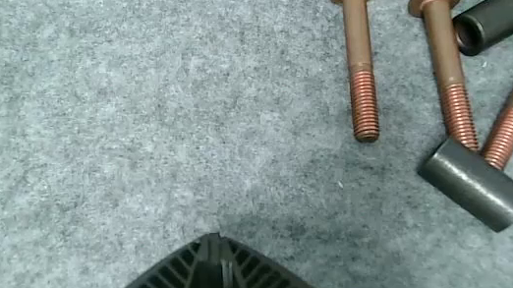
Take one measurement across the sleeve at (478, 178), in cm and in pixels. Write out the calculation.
Physical size ≈ 1.7 cm
Edge pixels: (460, 205), (489, 164)
Size in the image = √((489 - 460)² + (205 - 164)²) = 50 px
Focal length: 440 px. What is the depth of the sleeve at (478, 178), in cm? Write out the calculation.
Depth = focal length × physical size / size in the image = 440 × 1.7 / 50 = 15.0 cm
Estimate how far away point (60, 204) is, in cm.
16.8
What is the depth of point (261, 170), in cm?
17.1
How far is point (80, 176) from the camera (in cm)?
17.2
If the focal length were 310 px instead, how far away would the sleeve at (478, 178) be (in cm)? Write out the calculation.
Depth = focal length × physical size / size in the image = 310 × 1.7 / 50 = 10.5 cm
